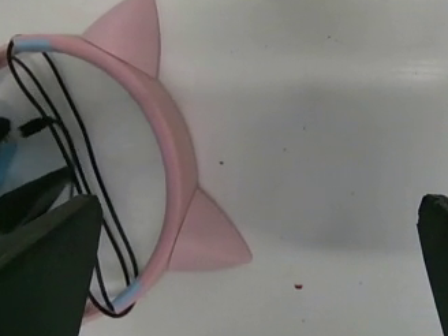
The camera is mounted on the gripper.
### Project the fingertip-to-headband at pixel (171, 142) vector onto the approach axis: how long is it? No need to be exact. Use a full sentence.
Moving straight along its axis, the tool tip reaches the level of the headband at pixel (171, 142) after 11 cm.

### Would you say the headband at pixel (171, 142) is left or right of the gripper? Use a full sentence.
Measured against the claw, the headband at pixel (171, 142) lies left.

